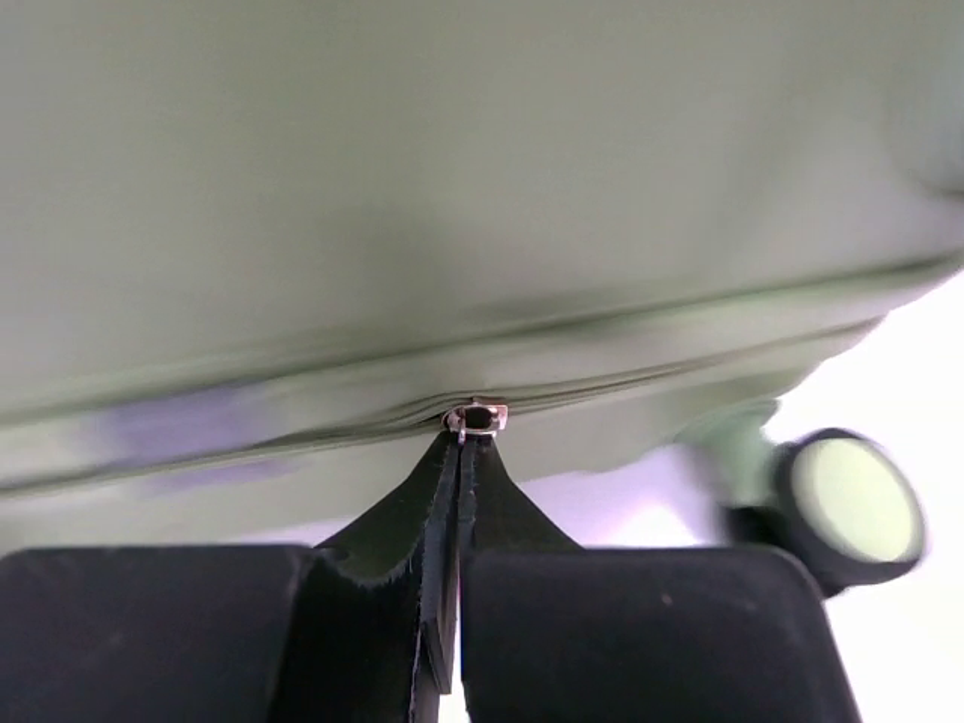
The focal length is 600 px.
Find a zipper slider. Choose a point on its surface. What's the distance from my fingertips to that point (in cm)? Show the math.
Where the fingertips would meet: at (464, 443), depth ~ 14.9 cm
Zipper slider: at (479, 417), depth ~ 13.8 cm
Forward = object depth - fingertip depth = 13.8 - 14.9 = -1.1 cm
Right of the fingertips ~ 0.4 cm
Down from the fingertips ~ -0.7 cm
Distance = sqrt(forward**2 + right**2 + down**2) = sqrt((-1.1)**2 + 0.4**2 + (-0.7)**2) = 1.4 cm
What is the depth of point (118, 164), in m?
0.078
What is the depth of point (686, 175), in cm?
10.1
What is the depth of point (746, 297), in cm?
13.5
